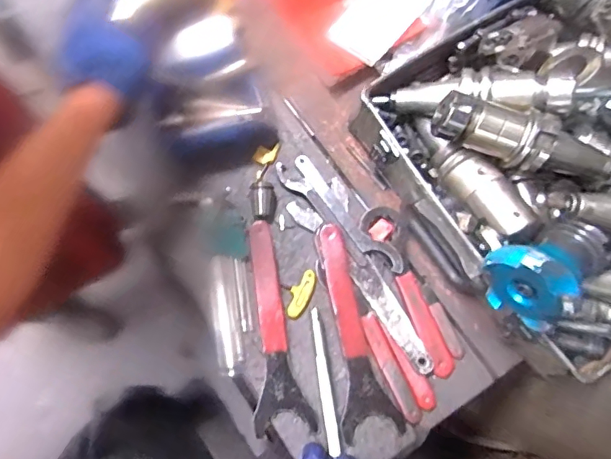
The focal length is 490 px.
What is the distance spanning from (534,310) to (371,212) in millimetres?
196

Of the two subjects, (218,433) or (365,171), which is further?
(218,433)

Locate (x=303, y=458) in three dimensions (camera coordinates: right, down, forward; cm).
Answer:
(-0.5, 24.1, 53.2)

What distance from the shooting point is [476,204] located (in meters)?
0.539

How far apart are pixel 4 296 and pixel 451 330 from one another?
1.549 feet

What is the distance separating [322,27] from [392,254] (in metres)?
0.307

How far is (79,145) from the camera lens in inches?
15.03

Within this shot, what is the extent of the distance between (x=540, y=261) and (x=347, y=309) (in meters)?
0.205

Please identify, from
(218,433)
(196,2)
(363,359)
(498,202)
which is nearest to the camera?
(498,202)

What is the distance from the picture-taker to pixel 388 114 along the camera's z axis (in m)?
0.597

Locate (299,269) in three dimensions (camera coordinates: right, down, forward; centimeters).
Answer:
(-1.1, 4.8, 60.1)

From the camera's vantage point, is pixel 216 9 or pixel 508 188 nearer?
pixel 508 188

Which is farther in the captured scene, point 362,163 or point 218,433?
point 218,433

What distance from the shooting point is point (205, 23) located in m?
0.631

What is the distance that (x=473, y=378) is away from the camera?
0.595 meters

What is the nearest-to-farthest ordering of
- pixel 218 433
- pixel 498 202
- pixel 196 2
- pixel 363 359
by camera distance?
1. pixel 498 202
2. pixel 363 359
3. pixel 196 2
4. pixel 218 433

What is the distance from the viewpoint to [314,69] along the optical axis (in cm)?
64.2

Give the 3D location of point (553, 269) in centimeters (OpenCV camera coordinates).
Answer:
(21.4, 3.4, 48.1)

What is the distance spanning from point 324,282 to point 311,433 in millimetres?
168

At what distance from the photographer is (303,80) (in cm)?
64.3

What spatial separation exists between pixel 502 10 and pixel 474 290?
1.099 feet

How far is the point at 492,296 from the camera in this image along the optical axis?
527mm

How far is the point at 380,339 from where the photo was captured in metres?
0.583
